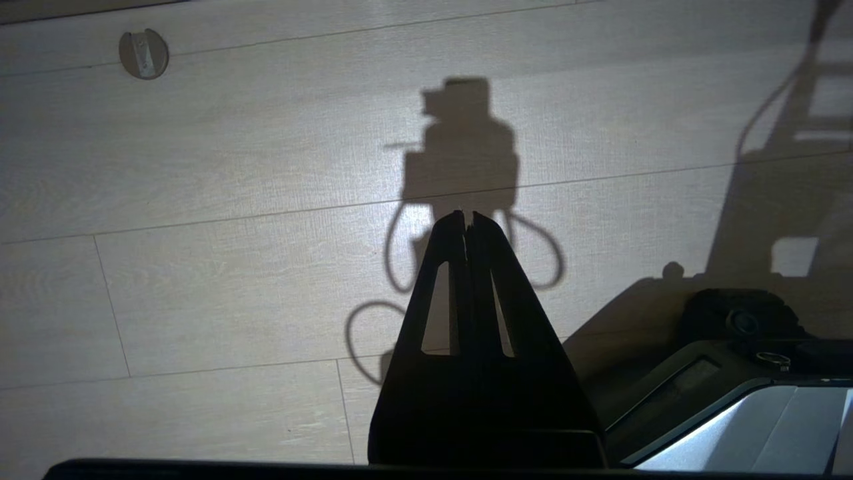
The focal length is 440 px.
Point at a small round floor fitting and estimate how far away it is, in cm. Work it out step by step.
Location: (142, 53)
Edges: (119, 59), (168, 51)
Size in the image = sqrt((168 - 119)^2 + (59 - 51)^2) = 50 px
Real size ≈ 6.0 cm
Distance = focal length * real size / size in the image = 440 * 6.0 / 50 = 52.8 cm
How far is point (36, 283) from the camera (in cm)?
57.4
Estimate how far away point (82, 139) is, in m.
0.53
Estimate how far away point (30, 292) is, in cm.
57.7
